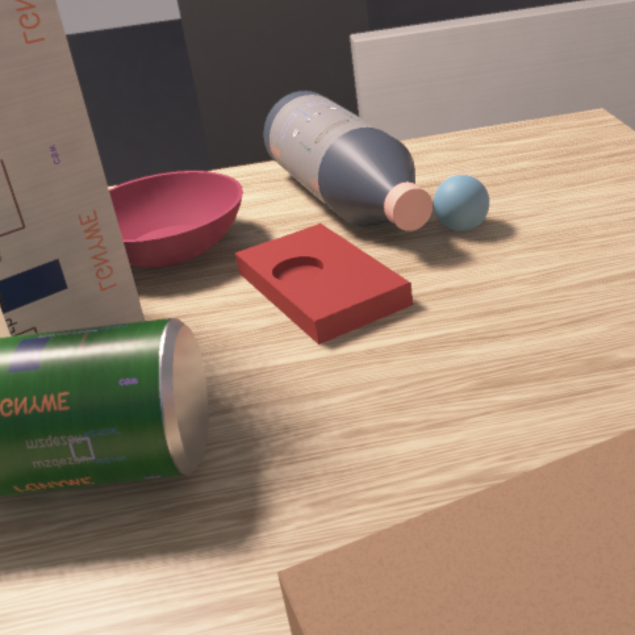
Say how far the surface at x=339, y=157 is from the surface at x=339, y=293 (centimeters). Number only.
12.4
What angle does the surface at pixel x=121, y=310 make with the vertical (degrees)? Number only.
0
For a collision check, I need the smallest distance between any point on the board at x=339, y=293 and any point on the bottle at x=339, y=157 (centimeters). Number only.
1.4
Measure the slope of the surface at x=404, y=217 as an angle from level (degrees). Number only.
89
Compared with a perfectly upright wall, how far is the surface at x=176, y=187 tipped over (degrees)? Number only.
27
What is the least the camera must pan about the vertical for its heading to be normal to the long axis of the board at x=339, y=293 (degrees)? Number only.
61
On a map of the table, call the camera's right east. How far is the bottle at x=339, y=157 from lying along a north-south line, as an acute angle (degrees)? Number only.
18
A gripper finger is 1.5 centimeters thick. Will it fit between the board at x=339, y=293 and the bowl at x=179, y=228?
yes
